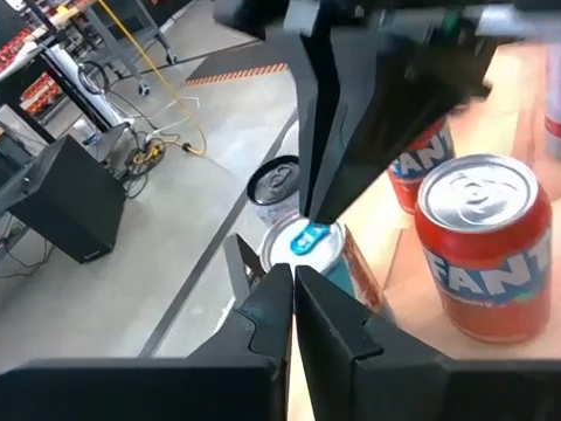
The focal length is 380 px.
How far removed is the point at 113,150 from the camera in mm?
3104

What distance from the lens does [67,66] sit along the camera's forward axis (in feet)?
9.396

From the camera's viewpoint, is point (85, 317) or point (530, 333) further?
point (85, 317)

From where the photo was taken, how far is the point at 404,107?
0.143 m

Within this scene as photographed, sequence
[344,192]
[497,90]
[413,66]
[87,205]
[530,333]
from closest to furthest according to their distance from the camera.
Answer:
[413,66], [344,192], [530,333], [497,90], [87,205]

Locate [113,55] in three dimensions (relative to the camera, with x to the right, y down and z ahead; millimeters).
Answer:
(-1716, -1595, 3796)

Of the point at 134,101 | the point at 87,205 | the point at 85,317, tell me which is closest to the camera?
the point at 85,317

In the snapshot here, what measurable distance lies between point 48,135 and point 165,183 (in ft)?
4.310

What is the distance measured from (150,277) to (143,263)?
0.139 m

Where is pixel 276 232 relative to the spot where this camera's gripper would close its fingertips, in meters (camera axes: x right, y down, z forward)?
(-0.006, -0.007, 0.119)

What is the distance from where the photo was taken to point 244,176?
212.9cm

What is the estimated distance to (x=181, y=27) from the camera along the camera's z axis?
4.877m

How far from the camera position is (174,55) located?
4210 millimetres

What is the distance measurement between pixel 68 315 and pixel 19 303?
59.1 cm

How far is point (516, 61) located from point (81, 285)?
230.2cm

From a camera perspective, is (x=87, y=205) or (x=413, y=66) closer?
(x=413, y=66)

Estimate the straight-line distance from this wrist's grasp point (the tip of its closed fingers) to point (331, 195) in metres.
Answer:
0.053

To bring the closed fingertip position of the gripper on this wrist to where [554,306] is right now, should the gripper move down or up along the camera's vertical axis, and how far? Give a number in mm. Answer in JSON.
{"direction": "down", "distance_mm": 44}

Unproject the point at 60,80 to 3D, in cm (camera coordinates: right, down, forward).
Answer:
(-174.6, -103.3, 288.8)

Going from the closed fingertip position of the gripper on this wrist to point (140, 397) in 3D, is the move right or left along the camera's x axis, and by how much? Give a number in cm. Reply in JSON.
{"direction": "left", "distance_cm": 1.7}

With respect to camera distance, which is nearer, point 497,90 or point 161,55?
point 497,90

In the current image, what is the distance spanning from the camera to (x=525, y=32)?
10.5 cm

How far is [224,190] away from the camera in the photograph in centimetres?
213.4

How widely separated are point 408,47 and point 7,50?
11.812ft

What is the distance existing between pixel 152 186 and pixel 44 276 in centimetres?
92.2

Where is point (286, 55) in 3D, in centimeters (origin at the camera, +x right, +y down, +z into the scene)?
(0.2, -6.4, 15.7)

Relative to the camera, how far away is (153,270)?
6.398 ft
